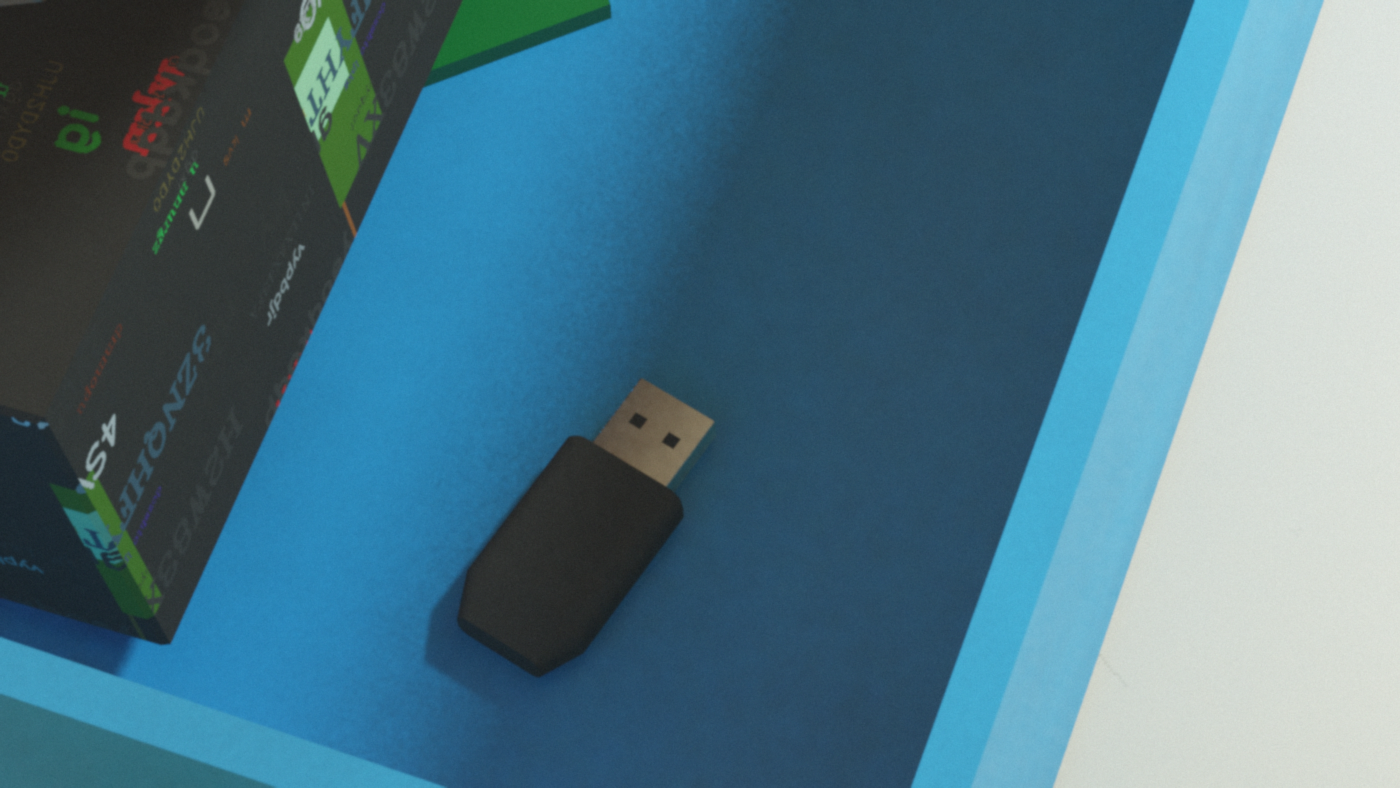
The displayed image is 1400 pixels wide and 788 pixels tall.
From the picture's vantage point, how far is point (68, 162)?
18.78 inches

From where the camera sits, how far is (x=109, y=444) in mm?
480

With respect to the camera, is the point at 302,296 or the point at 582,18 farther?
the point at 582,18

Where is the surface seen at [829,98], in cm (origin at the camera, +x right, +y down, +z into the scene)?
(1.8, -4.1, 56.0)

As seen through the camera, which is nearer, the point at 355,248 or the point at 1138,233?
the point at 1138,233

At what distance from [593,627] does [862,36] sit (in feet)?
0.324

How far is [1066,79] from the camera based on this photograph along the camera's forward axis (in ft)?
1.839

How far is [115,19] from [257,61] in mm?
18

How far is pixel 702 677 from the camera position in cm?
52.2

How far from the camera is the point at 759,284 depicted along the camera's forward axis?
54.7 centimetres

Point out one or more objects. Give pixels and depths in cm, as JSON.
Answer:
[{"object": "USB stick", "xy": [584, 533], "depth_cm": 52.3}]

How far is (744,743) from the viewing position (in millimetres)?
517

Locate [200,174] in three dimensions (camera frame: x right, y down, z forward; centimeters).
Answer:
(-6.0, -2.6, 48.6)

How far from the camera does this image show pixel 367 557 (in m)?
0.530

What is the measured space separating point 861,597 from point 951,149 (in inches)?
2.70

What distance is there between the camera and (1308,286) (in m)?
0.550

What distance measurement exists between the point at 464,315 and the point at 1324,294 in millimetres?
117

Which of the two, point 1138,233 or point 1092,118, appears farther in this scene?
point 1092,118
